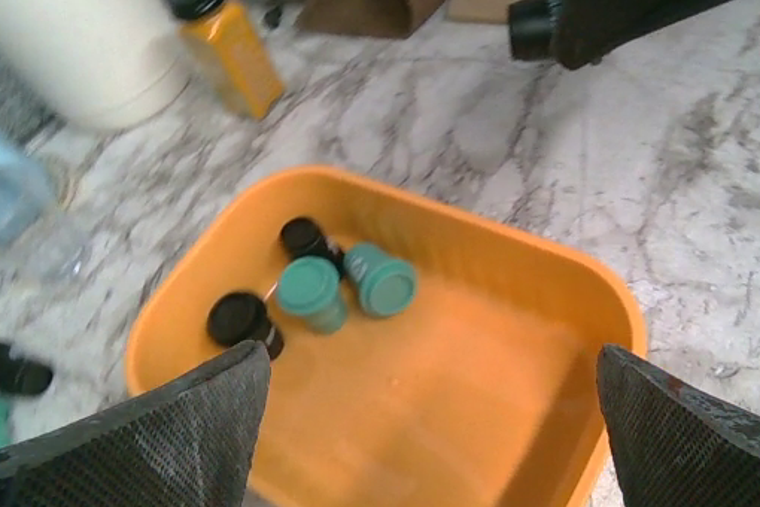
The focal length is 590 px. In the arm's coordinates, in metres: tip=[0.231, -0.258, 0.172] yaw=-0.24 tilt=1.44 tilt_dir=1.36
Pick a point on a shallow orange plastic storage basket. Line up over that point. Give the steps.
Shallow orange plastic storage basket: at (556, 269)
Spot straight below the gripper: (486, 496)
Gap right in the picture ≈ 0.045 m
Gap up in the picture ≈ 0.095 m
Picture right, in the arm's axes = (cos(yaw), sin(yaw)) = (cos(-0.24), sin(-0.24)) = (0.971, -0.238)
Picture up, in the arm's axes = (-sin(yaw), cos(yaw)) = (0.238, 0.971)
Move = gap right × picture right + gap up × picture up = 0.045 × (0.971, -0.238) + 0.095 × (0.238, 0.971) = (0.066, 0.082) m
New position = tip + move = (0.231, -0.258) + (0.066, 0.082) = (0.297, -0.176) m
Distance to move = √(0.066² + 0.082²) = 0.105 m
Lined up before moving (within 0.02 m)? 0.105 ≥ 0.02, so no
